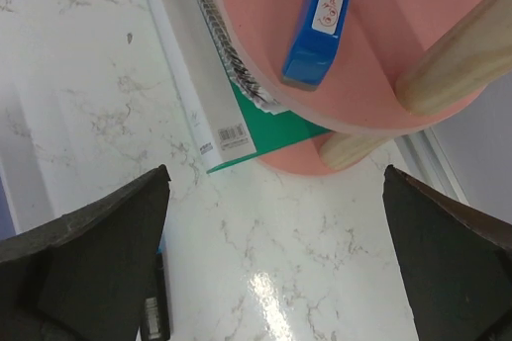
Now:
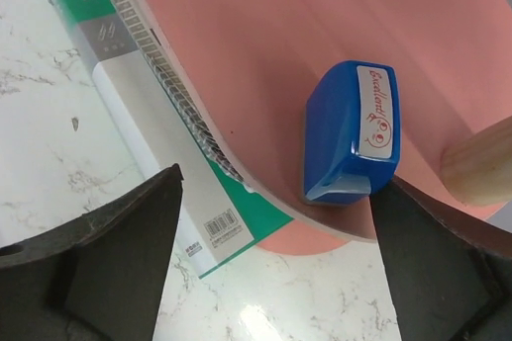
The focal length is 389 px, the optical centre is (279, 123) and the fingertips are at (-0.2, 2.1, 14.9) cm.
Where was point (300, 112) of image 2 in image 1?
[293, 19]
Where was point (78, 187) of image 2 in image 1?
[124, 88]
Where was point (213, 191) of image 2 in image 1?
[230, 107]
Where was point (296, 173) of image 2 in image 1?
[281, 60]
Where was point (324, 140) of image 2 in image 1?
[298, 28]
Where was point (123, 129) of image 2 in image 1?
[166, 46]
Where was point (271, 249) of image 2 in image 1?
[270, 164]
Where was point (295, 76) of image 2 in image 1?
out of view
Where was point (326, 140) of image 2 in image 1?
[298, 28]
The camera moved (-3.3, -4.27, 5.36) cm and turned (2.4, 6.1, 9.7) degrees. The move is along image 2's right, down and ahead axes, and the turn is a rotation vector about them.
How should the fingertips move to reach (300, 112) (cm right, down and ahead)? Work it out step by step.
In image 1: (293, 19)
Lens distortion: small
With the camera's turn undone = (293, 19) rotated by (-2.4, -6.1, -9.7) degrees = (236, 38)
Parallax in y = 38 - 112 = -74 px
Pixels from centre = 38 - 123 = -85 px
Depth = (focal length * move down - pixels from centre * move ahead) / parallax = (389 * (-4.27) - (-85) * 5.36) / (-74) = (-1661.03 - (-455.6)) / (-74) = -1205.43 / (-74) = 16.3 cm
Right of the camera = (x - centre x) * depth / focal length = (300 - 279) * 16.3 / 389 = 0.9 cm
Down from the camera = (y - centre y) * depth / focal length = (112 - 123) * 16.3 / 389 = -0.5 cm
Offset = (right, down, depth) - fingertips = (0.9, -0.5, 16.3) - (-0.2, 2.1, 14.9) = (1.1, -2.6, 1.4) cm
Would the fingertips close on that exact spot? no
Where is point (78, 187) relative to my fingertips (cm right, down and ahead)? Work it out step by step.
In image 1: (124, 88)
Lens distortion: small
With the camera's turn undone = (124, 88) rotated by (-2.4, -6.1, -9.7) degrees = (72, 134)
Parallax in y = 134 - 187 = -53 px
Pixels from centre = 134 - 123 = 11 px
Depth = (focal length * move down - pixels from centre * move ahead) / parallax = (389 * (-4.27) - 11 * 5.36) / (-53) = (-1661.03 - 58.96) / (-53) = -1719.99 / (-53) = 32.5 cm
Right of the camera = (x - centre x) * depth / focal length = (78 - 279) * 32.5 / 389 = -16.8 cm
Down from the camera = (y - centre y) * depth / focal length = (187 - 123) * 32.5 / 389 = 5.3 cm
Offset = (right, down, depth) - fingertips = (-16.8, 5.3, 32.5) - (-0.2, 2.1, 14.9) = (-16.6, 3.2, 17.6) cm
Would the fingertips close on that exact spot? no
